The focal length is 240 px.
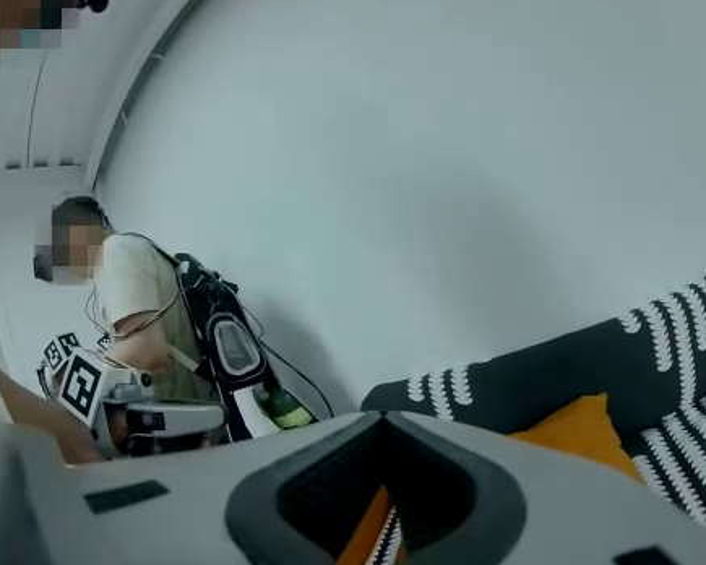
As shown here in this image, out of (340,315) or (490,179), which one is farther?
(340,315)

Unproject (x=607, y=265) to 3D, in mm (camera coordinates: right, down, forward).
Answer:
(584, -40, 389)

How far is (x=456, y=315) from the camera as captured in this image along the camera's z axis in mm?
597

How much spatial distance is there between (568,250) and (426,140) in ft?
1.459

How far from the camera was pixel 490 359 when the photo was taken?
1.828 feet

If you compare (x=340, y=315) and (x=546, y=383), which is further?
(x=340, y=315)

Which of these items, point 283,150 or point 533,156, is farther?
point 283,150

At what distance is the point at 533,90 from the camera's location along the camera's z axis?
396mm

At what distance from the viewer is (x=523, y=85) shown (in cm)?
40.4

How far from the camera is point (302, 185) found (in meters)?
0.736

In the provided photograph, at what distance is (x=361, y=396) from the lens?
75.9 centimetres

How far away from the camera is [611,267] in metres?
0.385

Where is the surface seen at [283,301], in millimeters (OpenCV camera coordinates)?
(-240, 64, 839)

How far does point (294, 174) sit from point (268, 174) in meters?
0.117

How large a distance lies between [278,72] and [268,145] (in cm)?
28.4

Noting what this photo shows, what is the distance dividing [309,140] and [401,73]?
33.4cm

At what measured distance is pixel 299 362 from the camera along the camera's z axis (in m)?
0.859

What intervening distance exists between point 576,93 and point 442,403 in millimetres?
859

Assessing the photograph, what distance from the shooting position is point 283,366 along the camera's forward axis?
874mm

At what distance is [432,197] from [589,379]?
1.921 feet

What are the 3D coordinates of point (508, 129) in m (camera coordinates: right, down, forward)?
(0.357, -0.369, 0.451)
